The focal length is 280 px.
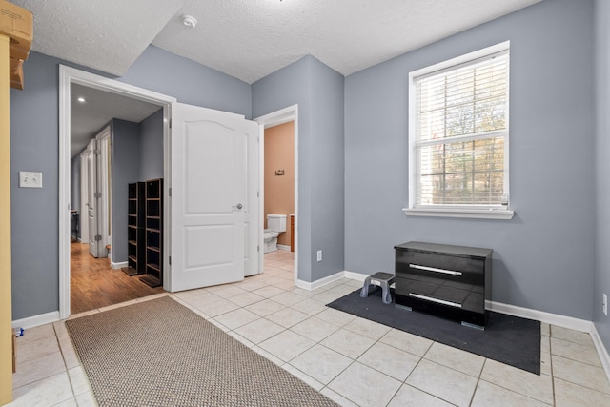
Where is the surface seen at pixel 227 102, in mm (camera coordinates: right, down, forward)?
(-1011, -1315, 3664)

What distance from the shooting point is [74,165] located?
339 inches

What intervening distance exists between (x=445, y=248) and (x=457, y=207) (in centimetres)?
49

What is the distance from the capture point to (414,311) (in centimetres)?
257

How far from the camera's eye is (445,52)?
2879mm

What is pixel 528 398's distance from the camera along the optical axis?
1.44 meters

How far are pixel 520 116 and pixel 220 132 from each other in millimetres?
3013

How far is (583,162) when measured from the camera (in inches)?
85.7

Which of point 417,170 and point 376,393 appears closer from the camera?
point 376,393

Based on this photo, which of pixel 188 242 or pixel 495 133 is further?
pixel 188 242

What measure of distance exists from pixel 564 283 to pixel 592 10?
2118mm

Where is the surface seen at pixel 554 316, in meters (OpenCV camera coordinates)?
(2.03, 0.92, 2.29)

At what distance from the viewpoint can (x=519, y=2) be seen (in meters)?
2.35

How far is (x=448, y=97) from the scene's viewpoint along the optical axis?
2.92 m

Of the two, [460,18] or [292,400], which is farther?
[460,18]

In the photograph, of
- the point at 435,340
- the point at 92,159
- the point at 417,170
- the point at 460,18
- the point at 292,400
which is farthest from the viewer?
the point at 92,159

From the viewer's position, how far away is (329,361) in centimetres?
178

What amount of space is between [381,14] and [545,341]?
2.91m

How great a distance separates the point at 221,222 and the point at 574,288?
334 cm

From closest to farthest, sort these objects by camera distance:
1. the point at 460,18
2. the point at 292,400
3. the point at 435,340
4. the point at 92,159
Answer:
the point at 292,400 < the point at 435,340 < the point at 460,18 < the point at 92,159

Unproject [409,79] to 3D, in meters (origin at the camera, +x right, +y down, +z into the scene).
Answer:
(1.16, -1.37, 3.12)

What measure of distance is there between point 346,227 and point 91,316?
2.80 meters

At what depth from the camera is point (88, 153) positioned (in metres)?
6.51
